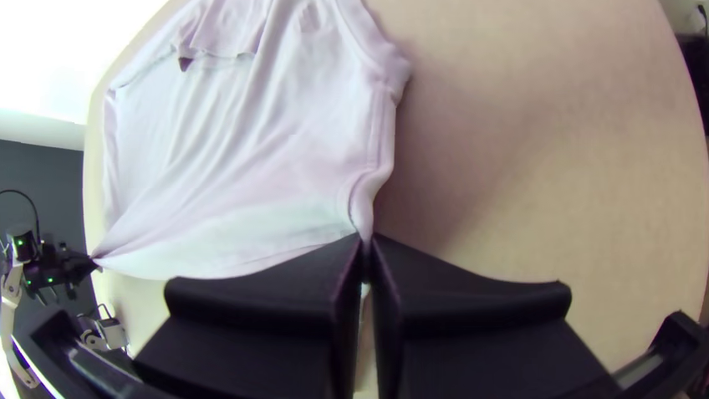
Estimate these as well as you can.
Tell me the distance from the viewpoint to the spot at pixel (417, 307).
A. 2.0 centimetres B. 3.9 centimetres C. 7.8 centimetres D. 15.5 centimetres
B
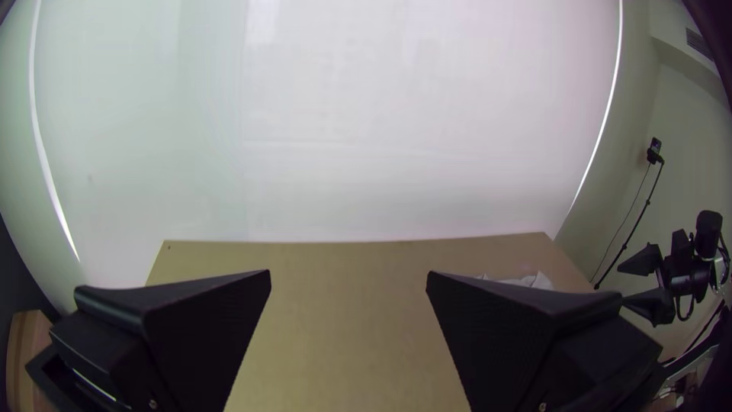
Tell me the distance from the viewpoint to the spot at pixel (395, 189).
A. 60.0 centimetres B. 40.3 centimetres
A
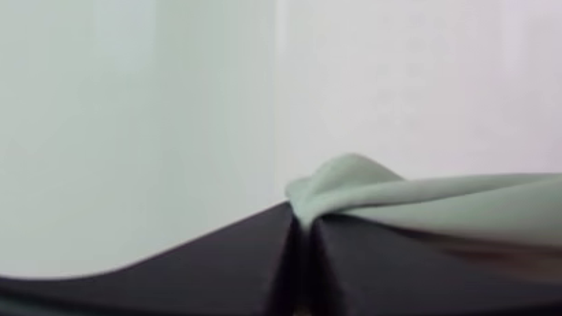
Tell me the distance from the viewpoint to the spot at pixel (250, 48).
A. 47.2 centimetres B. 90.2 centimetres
A
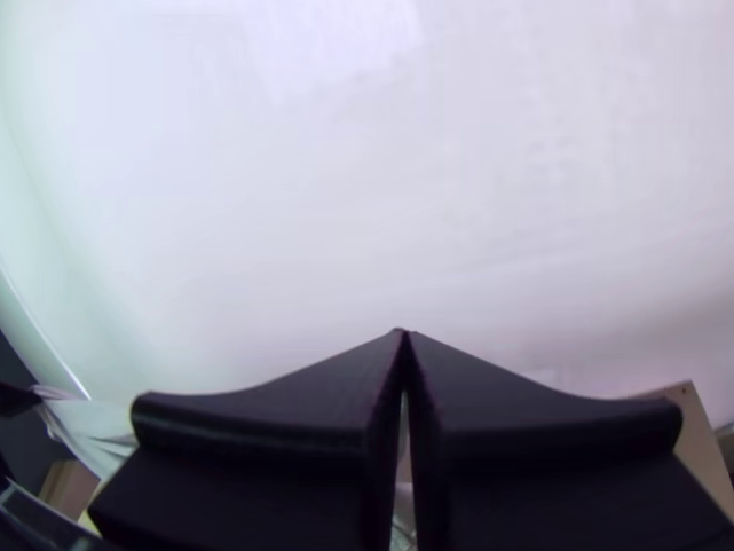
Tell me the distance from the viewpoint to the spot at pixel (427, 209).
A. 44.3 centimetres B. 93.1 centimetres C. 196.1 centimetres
A
